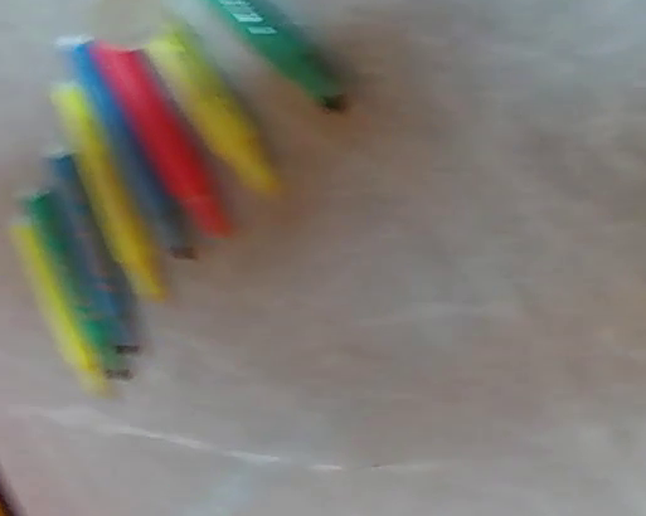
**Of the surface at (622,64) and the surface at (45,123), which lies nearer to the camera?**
The surface at (622,64).

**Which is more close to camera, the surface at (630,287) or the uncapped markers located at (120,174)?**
The surface at (630,287).

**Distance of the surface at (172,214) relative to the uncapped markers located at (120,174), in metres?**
Approximately 0.040 meters.

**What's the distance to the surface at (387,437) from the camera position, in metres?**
Approximately 0.367 meters.

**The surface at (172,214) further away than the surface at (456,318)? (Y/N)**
Y.

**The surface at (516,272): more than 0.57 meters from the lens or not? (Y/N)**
N.

